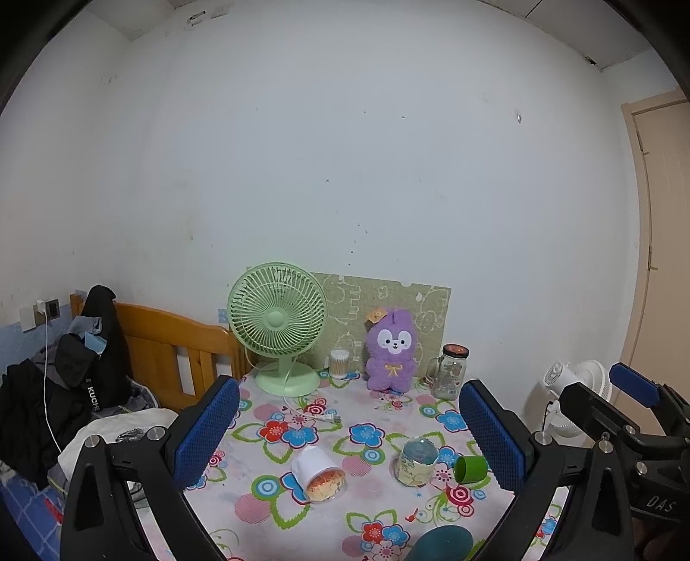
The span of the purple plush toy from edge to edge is five inches.
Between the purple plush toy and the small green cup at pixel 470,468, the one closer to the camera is the small green cup.
